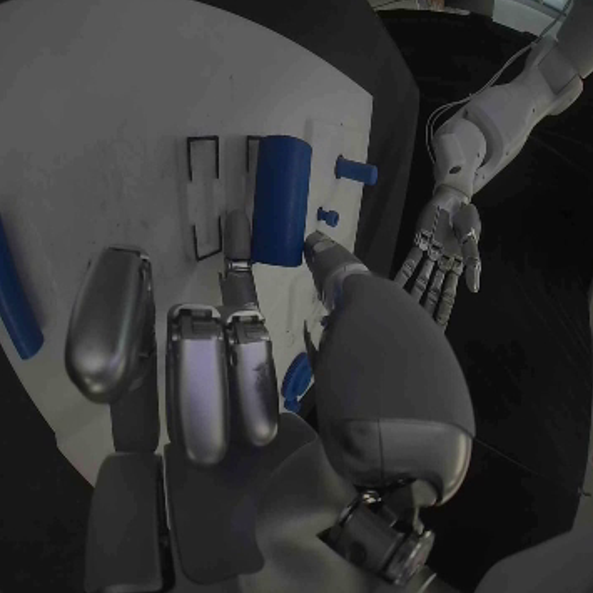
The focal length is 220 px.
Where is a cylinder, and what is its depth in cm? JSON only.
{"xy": [284, 161], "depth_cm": 11.3}
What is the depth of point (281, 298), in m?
0.223
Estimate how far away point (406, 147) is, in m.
0.461
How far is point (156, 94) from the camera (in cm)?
8.8
